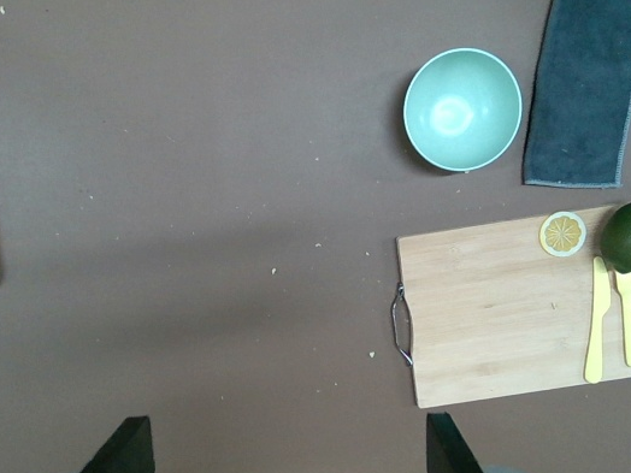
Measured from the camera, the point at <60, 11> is 56 cm away.
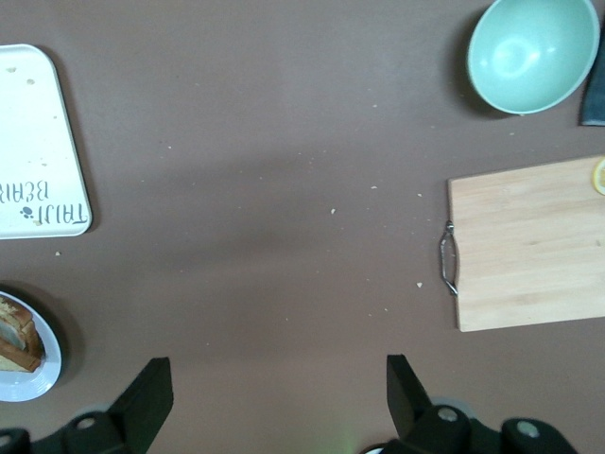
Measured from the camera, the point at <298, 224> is 53 cm away.
